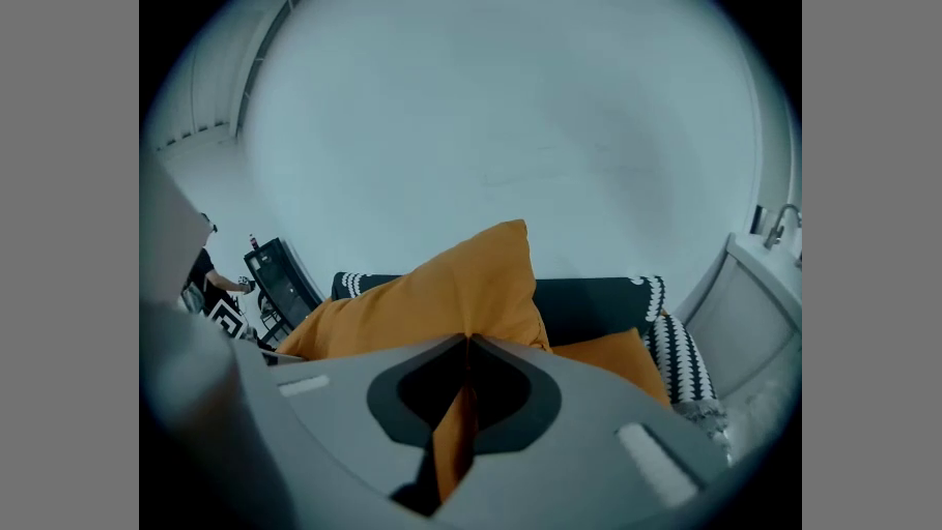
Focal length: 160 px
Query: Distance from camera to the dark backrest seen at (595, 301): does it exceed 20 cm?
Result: Yes
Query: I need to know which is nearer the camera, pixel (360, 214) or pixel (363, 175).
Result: Pixel (363, 175)
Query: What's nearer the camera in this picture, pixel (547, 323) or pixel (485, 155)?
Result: Pixel (485, 155)
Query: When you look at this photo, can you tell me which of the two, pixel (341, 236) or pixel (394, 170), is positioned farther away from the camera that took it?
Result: Pixel (341, 236)
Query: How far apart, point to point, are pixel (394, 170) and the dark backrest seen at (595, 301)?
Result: About 70.6 cm
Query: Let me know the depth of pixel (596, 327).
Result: About 37.1 cm
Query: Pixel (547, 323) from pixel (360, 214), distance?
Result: About 77.5 cm
